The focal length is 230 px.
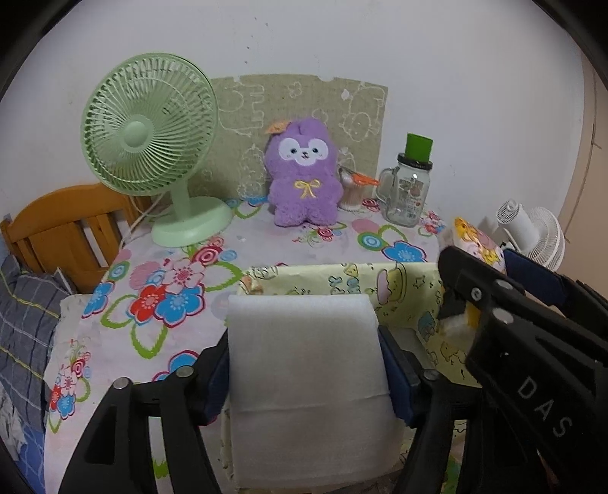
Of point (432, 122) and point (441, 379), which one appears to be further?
point (432, 122)

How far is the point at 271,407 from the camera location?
0.247 feet

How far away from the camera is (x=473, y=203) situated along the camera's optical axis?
0.593 m

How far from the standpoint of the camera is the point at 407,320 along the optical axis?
0.236 metres

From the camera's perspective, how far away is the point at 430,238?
1.384ft

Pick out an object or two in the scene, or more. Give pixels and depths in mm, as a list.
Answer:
- foam block (308, 365): 86 mm
- yellow fabric bin (403, 300): 216 mm

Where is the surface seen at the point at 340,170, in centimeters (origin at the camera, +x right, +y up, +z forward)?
(7.6, 21.2, 48.4)

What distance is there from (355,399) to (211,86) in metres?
0.343

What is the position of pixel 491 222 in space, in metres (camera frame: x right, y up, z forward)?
(0.672, 0.158, 0.645)

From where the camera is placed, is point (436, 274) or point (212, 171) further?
point (212, 171)

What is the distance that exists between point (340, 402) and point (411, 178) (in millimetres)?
421

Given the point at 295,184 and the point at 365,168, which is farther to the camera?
the point at 365,168

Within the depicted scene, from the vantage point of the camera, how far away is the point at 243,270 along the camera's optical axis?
0.328m

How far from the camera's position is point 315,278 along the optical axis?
190 millimetres

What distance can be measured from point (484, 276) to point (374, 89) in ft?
1.632

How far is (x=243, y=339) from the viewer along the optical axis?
0.295 ft

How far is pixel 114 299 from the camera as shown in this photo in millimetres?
264

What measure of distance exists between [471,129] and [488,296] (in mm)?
652
